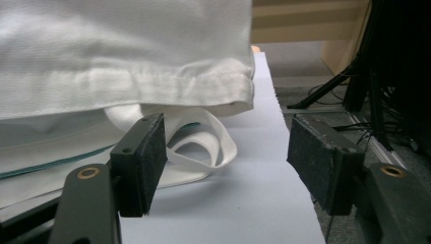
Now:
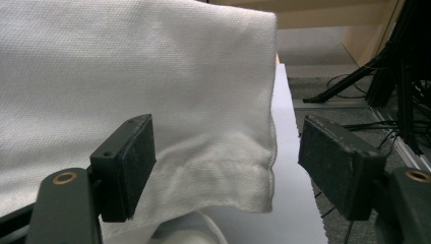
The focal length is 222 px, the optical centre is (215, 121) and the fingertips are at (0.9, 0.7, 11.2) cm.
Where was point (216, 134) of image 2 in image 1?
[216, 59]
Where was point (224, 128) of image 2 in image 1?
[221, 55]
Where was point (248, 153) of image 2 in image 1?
[237, 69]
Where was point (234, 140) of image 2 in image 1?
[228, 62]
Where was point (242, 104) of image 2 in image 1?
[232, 38]
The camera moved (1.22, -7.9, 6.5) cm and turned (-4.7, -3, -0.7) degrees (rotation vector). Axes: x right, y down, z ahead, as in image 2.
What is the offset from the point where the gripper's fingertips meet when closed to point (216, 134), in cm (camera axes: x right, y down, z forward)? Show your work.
Match in image 1: (216, 59)
Lens distortion: small
Without the rotation = (216, 59) rotated by (4.7, 3, 0.7) degrees = (229, 39)
Parallax in y = 39 - 134 = -95 px
Pixels from centre = 39 - 121 = -82 px
Depth = (focal length * move down - pixels from centre * move ahead) / parallax = (222 * (-7.9) - (-82) * 6.5) / (-95) = (-1753.8 - (-533)) / (-95) = -1220.8 / (-95) = 12.9 cm
Right of the camera = (x - centre x) * depth / focal length = (216 - 215) * 12.9 / 222 = 0.1 cm
Down from the camera = (y - centre y) * depth / focal length = (134 - 121) * 12.9 / 222 = 0.8 cm
Offset = (right, down, depth) - fingertips = (0.1, 0.8, 12.9) - (0.9, 0.7, 11.2) = (-0.8, 0.1, 1.7) cm
Between the fingers? maybe
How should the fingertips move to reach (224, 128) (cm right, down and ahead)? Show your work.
Match in image 1: (221, 55)
Lens distortion: small
Without the rotation = (221, 55) rotated by (4.7, 3, 0.7) degrees = (234, 35)
Parallax in y = 35 - 128 = -93 px
Pixels from centre = 35 - 121 = -86 px
Depth = (focal length * move down - pixels from centre * move ahead) / parallax = (222 * (-7.9) - (-86) * 6.5) / (-93) = (-1753.8 - (-559)) / (-93) = -1194.8 / (-93) = 12.8 cm
Right of the camera = (x - centre x) * depth / focal length = (224 - 215) * 12.8 / 222 = 0.5 cm
Down from the camera = (y - centre y) * depth / focal length = (128 - 121) * 12.8 / 222 = 0.4 cm
Offset = (right, down, depth) - fingertips = (0.5, 0.4, 12.8) - (0.9, 0.7, 11.2) = (-0.4, -0.3, 1.6) cm
Between the fingers? no
